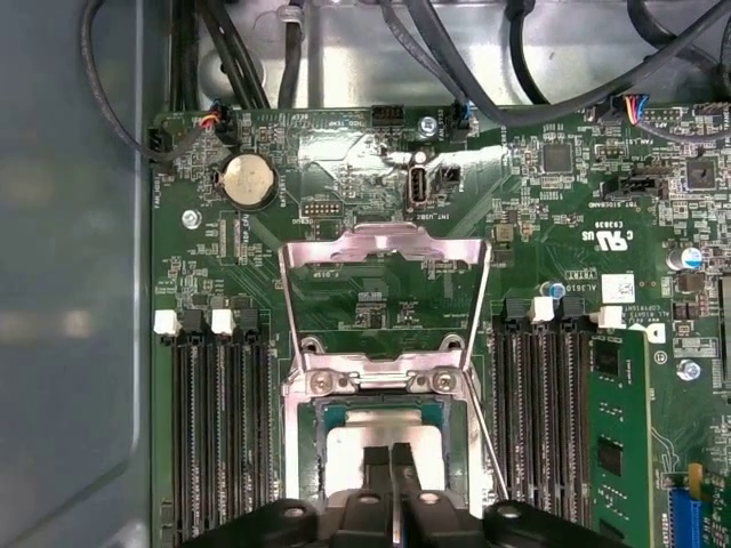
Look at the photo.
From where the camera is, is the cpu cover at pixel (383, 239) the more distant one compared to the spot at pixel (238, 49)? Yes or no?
no
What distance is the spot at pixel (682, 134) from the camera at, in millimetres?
181 millimetres from the camera.
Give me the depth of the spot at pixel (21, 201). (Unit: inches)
Approximately 4.5 inches.
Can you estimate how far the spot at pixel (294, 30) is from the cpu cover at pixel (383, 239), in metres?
Just about 0.125 metres.
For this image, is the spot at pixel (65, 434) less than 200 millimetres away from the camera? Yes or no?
yes
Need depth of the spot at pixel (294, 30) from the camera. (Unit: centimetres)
I'd estimate 19.7 centimetres.
